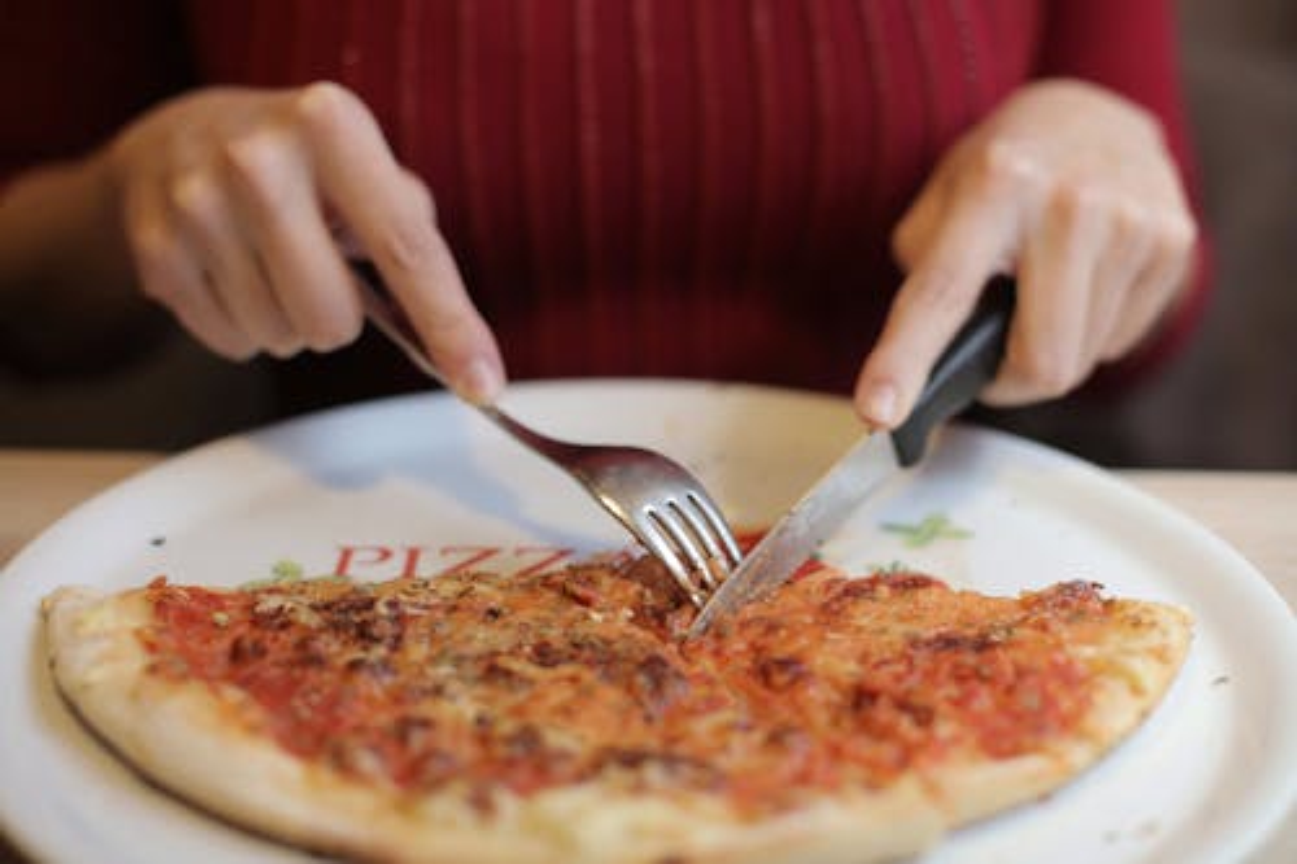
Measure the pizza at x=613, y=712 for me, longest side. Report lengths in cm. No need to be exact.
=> 26 cm.
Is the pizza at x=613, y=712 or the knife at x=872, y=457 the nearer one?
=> The pizza.
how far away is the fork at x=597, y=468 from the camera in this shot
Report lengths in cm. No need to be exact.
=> 62 cm.
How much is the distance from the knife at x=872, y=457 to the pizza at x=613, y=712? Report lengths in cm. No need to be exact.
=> 15 cm.
